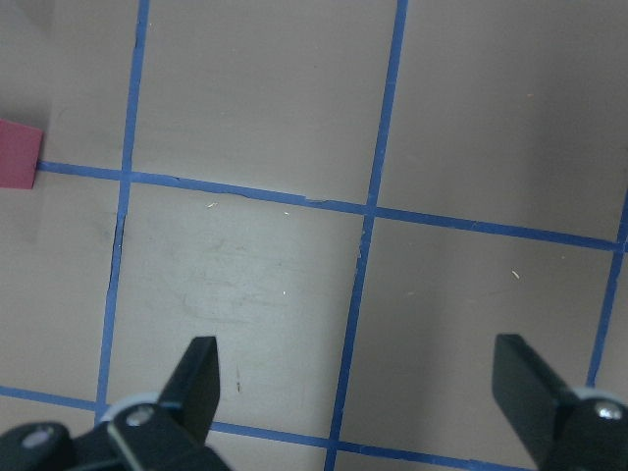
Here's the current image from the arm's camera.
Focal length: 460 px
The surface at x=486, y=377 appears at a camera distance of 17.7 inches.
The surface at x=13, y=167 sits 16.4 inches from the camera.
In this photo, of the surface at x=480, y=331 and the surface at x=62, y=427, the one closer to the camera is the surface at x=62, y=427.
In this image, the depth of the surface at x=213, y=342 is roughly 5.4 inches.
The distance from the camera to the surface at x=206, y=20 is 16.9 inches.
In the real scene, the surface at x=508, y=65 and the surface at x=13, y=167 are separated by 18.3 inches, point to point.
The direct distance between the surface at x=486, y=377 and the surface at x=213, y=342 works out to 15.1 inches.
